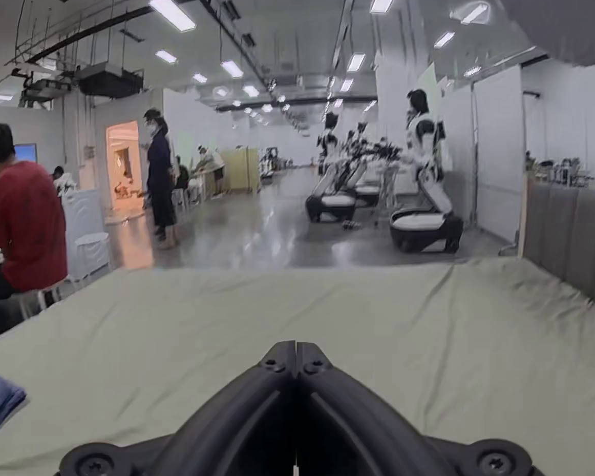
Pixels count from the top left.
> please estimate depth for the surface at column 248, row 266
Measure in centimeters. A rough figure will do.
273
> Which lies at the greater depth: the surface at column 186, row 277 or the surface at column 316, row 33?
surface at column 316, row 33
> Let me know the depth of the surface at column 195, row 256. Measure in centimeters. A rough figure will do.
313
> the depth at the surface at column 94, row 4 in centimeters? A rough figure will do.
379
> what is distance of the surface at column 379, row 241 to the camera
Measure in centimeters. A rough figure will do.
316
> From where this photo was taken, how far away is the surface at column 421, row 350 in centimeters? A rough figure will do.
63
